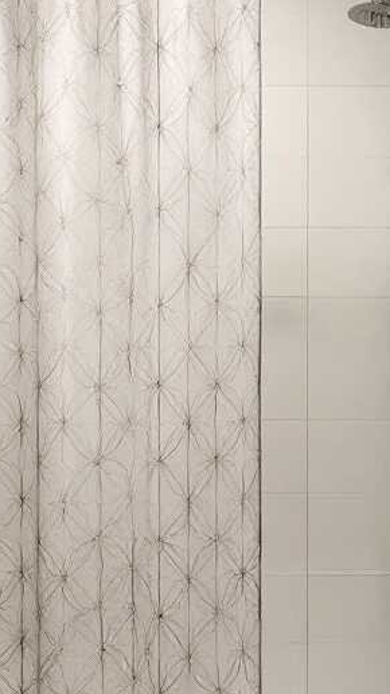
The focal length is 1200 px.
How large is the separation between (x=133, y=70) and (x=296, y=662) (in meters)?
1.65

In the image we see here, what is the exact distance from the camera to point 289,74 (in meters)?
3.30

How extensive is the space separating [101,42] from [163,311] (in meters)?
0.55

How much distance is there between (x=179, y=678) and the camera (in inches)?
94.5

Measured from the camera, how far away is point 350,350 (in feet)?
10.7

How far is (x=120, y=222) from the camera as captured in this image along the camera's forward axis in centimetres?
245

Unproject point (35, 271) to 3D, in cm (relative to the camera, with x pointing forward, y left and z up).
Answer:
(246, 32, 15)

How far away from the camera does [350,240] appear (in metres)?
3.25

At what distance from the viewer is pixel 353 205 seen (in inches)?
128

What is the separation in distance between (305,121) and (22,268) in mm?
1127

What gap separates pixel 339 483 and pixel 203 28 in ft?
4.31

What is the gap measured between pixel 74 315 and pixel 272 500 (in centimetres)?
105

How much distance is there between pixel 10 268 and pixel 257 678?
981mm

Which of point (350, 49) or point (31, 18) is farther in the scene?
point (350, 49)

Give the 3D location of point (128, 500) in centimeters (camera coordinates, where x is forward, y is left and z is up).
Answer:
(241, 13, -31)

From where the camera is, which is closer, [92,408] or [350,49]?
[92,408]

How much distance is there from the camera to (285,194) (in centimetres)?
329

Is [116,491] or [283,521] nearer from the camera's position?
[116,491]

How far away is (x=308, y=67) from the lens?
3289 mm

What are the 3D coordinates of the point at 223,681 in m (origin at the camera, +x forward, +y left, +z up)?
(2.40, -0.06, -0.68)

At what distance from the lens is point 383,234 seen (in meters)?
3.24
